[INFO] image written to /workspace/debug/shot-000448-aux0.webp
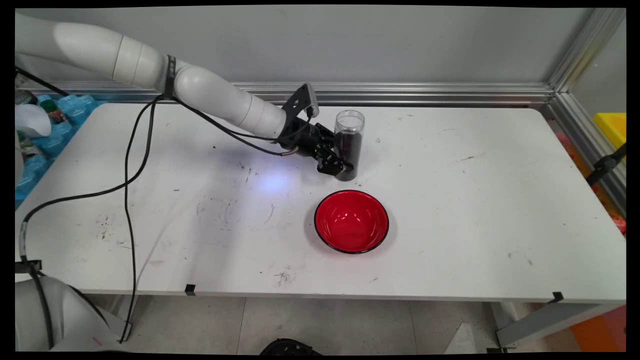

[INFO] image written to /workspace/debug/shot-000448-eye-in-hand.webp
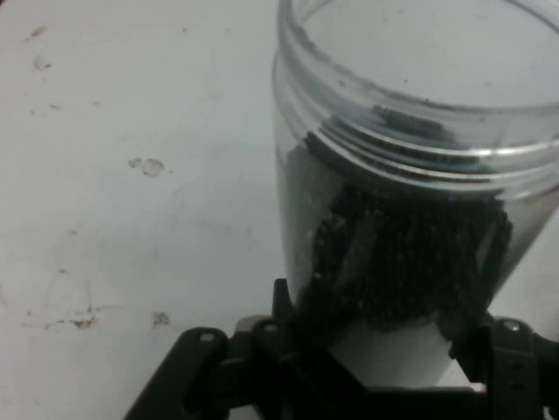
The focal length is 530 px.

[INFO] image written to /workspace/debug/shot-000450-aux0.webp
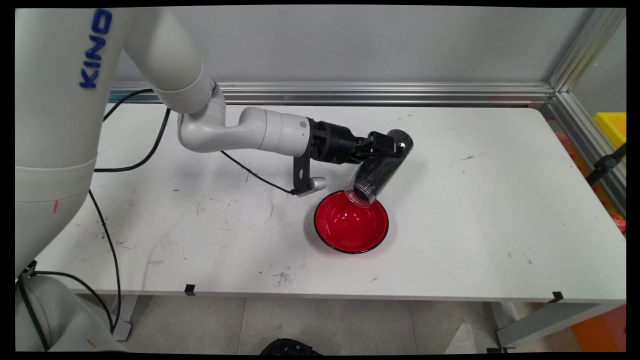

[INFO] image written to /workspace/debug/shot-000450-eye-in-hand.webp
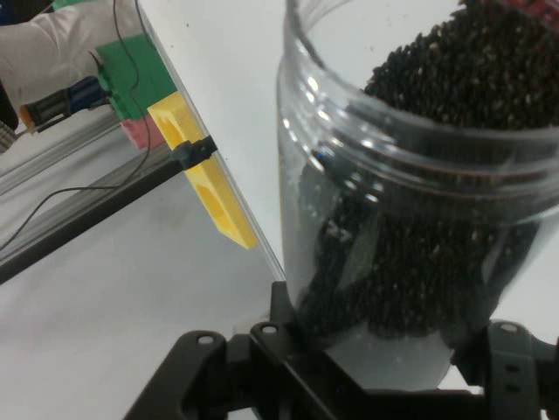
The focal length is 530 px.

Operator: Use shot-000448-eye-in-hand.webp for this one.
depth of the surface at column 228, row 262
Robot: The surface at column 228, row 262 lies at roughly 27cm from the camera.
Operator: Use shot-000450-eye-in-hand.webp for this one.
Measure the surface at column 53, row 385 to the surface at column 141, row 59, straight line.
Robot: The direct distance between the surface at column 53, row 385 and the surface at column 141, row 59 works out to 131cm.
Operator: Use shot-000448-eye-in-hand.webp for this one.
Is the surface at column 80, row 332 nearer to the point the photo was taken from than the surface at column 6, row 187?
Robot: yep
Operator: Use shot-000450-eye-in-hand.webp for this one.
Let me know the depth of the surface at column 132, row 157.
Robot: The surface at column 132, row 157 sits 242cm from the camera.
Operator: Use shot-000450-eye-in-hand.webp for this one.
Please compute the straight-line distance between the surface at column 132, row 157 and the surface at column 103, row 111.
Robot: The distance separating the surface at column 132, row 157 and the surface at column 103, row 111 is roughly 82cm.
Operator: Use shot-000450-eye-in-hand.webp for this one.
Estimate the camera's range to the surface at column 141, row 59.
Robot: From where the picture was taken, the surface at column 141, row 59 is about 209cm away.
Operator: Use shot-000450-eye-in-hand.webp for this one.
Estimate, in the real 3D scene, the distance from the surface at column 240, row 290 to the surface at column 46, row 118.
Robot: Straight-line distance, the surface at column 240, row 290 to the surface at column 46, row 118: 156cm.
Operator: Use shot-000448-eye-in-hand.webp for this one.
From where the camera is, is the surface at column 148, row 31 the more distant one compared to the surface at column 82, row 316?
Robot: yep
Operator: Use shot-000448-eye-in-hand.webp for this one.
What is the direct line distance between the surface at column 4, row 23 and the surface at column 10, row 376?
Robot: Between the surface at column 4, row 23 and the surface at column 10, row 376, the distance is 27cm.
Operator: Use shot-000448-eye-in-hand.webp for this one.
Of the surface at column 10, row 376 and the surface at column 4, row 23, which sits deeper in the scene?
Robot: For the surface at column 10, row 376 versus the surface at column 4, row 23, the deeper object is the surface at column 4, row 23.
